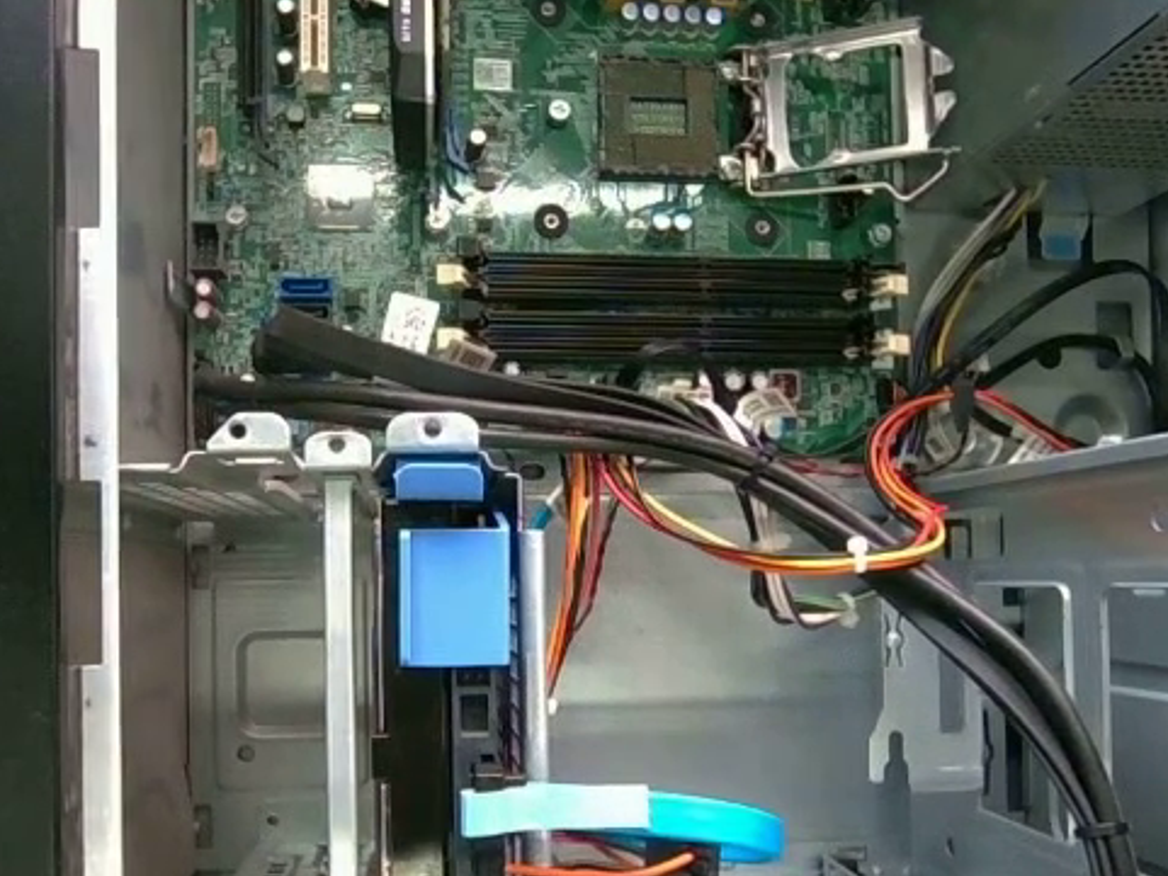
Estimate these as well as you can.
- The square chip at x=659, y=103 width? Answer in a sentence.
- To fit around the square chip at x=659, y=103, the fingers should spread 41 millimetres.
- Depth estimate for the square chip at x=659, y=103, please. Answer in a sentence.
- The distance between the lens and the square chip at x=659, y=103 is 334 millimetres.
